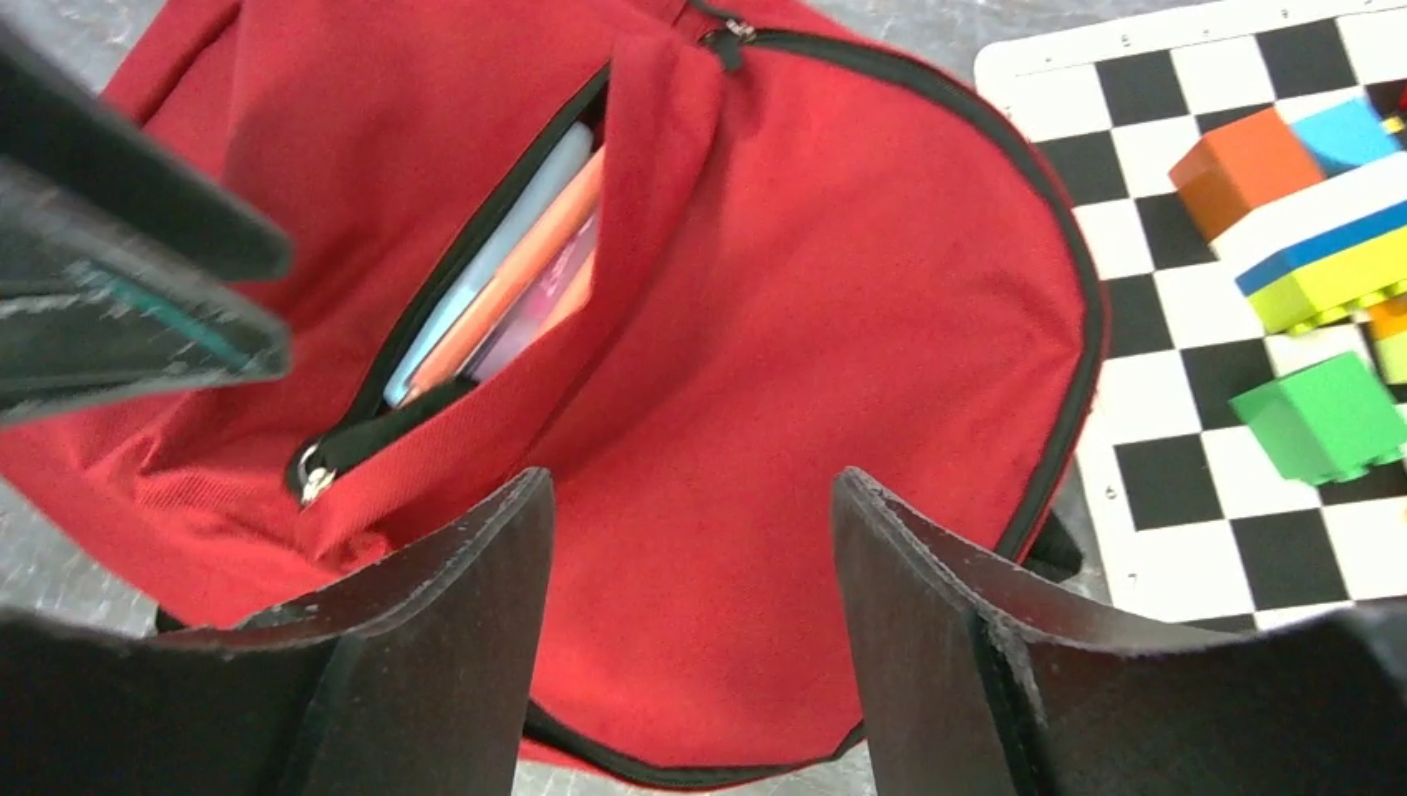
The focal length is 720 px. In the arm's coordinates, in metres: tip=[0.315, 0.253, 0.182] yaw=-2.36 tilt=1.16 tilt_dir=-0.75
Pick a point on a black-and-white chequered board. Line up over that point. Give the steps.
Black-and-white chequered board: pixel (1238, 548)
Where the gripper would land: (730, 532)
Error right in the image ≈ 0.204 m
Error up in the image ≈ -0.006 m
Image right, in the arm's axes = (cos(yaw), sin(yaw)) = (cos(-2.36), sin(-2.36)) = (-0.710, -0.704)
Image up, in the arm's axes = (-sin(yaw), cos(yaw)) = (0.704, -0.710)
Move = error right × image right + error up × image up = 0.204 × (-0.710, -0.704) + (-0.006) × (0.704, -0.710) = (-0.149, -0.139) m
Target = tip + move = (0.315, 0.253) + (-0.149, -0.139) = (0.166, 0.114) m
Distance to move = √((-0.149)² + (-0.139)²) = 0.204 m
Lined up to begin with (within 0.02 m)? 0.204 ≥ 0.02, so no
